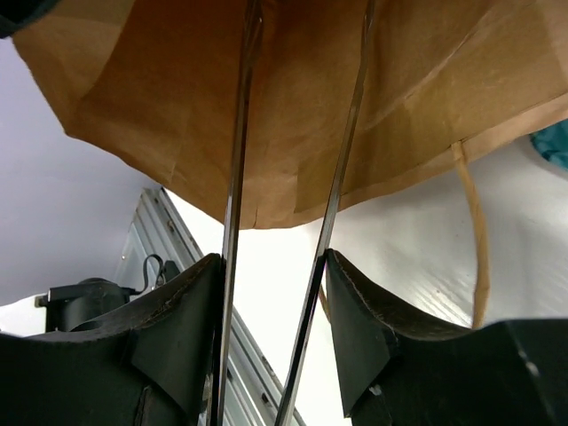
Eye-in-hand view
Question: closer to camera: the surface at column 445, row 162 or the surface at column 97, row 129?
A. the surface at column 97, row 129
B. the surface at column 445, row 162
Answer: B.

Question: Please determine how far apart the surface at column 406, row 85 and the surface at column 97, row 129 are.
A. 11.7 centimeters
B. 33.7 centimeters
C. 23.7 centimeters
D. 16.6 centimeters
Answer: D.

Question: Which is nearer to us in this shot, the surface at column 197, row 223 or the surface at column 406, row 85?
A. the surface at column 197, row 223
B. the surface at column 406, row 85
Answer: B.

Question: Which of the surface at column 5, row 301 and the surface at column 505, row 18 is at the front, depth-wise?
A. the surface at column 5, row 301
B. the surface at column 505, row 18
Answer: B.

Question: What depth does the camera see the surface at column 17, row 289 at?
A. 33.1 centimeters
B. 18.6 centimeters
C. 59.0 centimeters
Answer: C.

